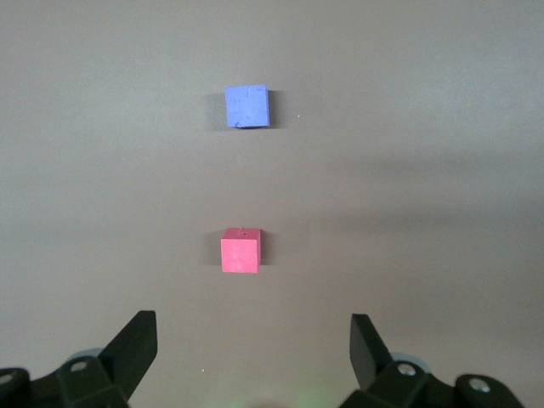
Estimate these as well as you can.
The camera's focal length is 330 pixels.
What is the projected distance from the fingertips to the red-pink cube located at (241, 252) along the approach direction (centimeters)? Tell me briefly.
37.5 cm ahead.
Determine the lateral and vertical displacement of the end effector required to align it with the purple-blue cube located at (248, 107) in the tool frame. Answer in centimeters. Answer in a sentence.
Go 2.9 cm to the left and 18.1 cm up.
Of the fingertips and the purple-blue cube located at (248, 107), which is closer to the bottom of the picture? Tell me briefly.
The fingertips are closer to the bottom edge than the purple-blue cube located at (248, 107).
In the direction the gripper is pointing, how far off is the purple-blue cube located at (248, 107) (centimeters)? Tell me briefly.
Roughly 34.1 cm.
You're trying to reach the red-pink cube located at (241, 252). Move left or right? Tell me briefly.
Left.
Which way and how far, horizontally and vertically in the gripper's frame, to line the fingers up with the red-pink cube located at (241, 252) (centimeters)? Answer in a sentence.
The in-plane displacement from the gripper axis to the red-pink cube located at (241, 252) amounts to 4.4 cm to the left and 4.4 cm down.
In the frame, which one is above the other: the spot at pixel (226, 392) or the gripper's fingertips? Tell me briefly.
The gripper's fingertips appear above the spot at pixel (226, 392) in the frame.
